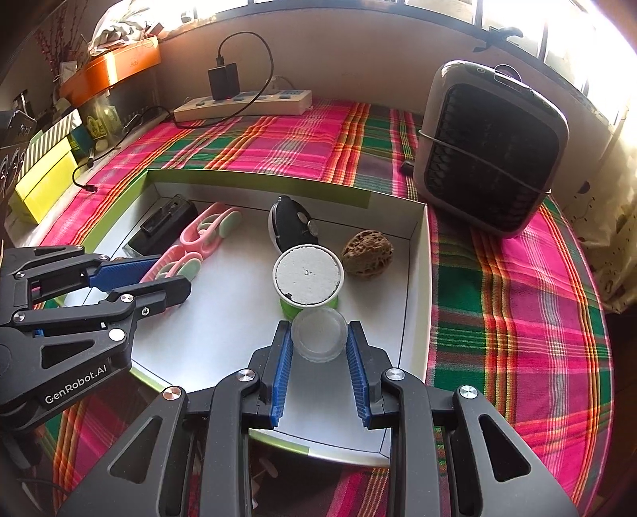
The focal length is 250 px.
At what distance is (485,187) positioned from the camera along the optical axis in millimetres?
147

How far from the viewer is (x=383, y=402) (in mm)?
70

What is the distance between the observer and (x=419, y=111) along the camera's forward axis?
0.36m

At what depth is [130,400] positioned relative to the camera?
0.10m

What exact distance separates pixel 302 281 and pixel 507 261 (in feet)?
0.58

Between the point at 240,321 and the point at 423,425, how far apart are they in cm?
11.1

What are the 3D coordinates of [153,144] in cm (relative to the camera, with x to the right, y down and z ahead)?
(-27.0, -20.4, 30.2)

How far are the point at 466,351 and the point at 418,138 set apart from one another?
0.964ft

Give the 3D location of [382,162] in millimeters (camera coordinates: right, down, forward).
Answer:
(70, -111, 237)

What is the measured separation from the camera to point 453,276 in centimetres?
15.6

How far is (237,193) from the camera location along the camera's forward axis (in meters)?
0.18

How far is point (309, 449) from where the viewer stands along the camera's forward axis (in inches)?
2.79

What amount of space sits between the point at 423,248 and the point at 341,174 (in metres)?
0.12

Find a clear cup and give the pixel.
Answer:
(318,335)

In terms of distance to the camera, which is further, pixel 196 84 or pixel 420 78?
pixel 196 84

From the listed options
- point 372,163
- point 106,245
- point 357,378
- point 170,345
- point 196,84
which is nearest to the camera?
point 357,378

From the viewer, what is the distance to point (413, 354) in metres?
0.11

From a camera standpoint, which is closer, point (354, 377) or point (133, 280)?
point (354, 377)
